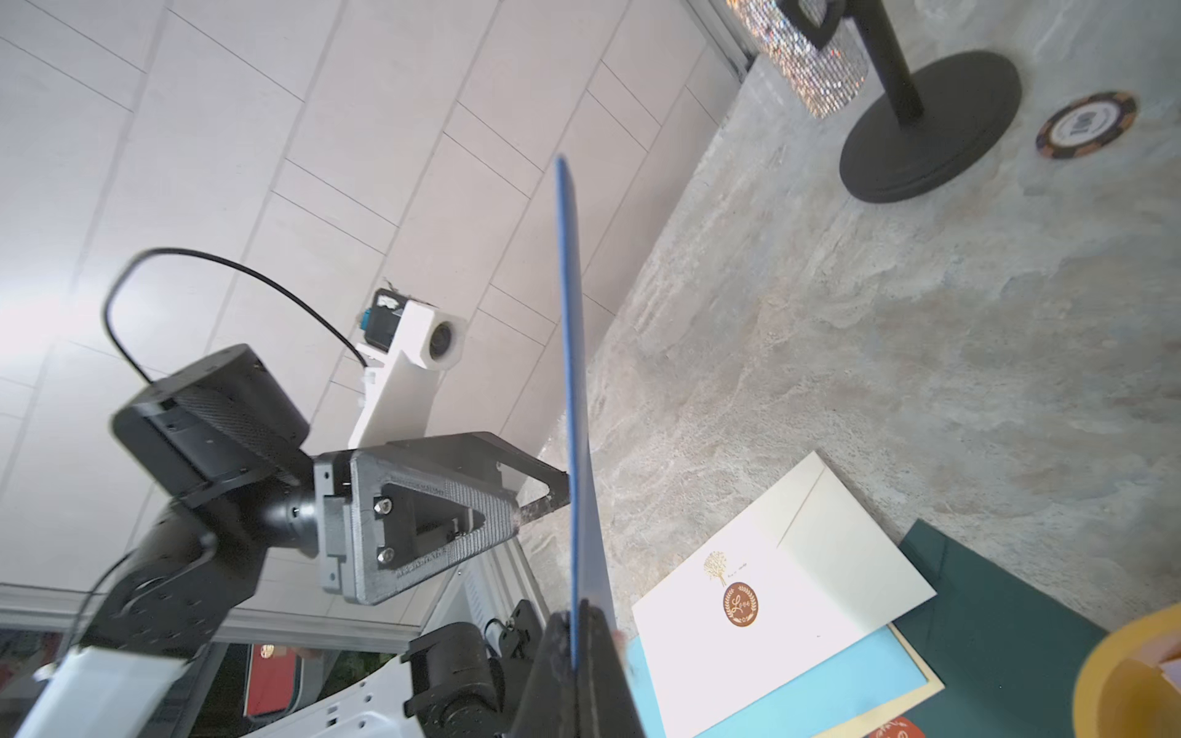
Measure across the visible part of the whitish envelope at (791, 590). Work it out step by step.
Real span ≈ 22.7 cm
Opposite edges: (657, 703), (874, 522)
Span in pixels = √((874 − 657)² + (703 − 522)²) = 283 px
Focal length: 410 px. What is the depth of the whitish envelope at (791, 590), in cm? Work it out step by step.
Distance = focal length × real span ÷ span in pixels = 410 × 22.7 ÷ 283 = 32.9 cm
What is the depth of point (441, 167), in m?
0.542
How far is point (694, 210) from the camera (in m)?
0.560
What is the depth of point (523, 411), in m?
0.693
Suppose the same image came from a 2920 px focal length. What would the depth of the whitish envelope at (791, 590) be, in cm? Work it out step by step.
Distance = focal length × real span ÷ span in pixels = 2920 × 22.7 ÷ 283 = 234.2 cm
